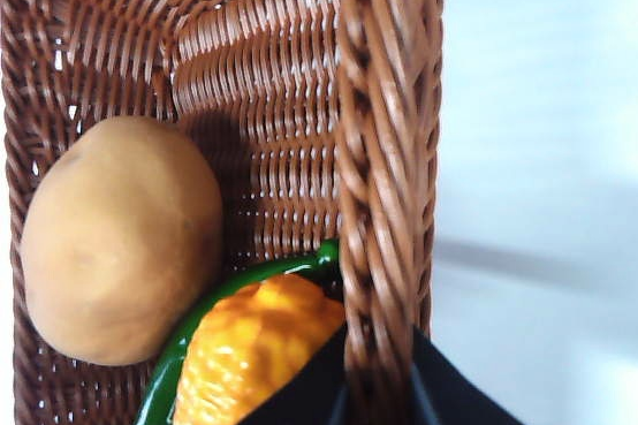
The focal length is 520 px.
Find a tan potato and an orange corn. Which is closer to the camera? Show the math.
Tan potato: pixel (121, 240), depth ≈ 16.6 cm
Orange corn: pixel (252, 355), depth ≈ 13.8 cm
Comparison: 13.8 < 16.6
Answer: orange corn
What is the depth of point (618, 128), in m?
0.21
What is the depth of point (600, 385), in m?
0.20
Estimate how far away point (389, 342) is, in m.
0.10
